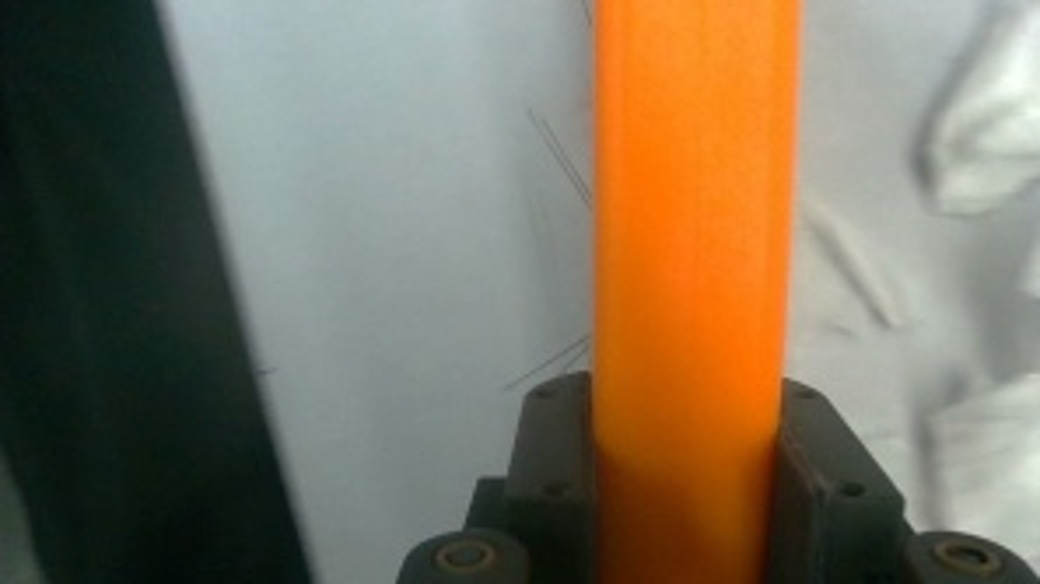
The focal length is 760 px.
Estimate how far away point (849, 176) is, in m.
0.154
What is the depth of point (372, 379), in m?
0.165
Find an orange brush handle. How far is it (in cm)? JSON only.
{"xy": [698, 33], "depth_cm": 7.5}
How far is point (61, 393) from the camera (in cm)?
17.6
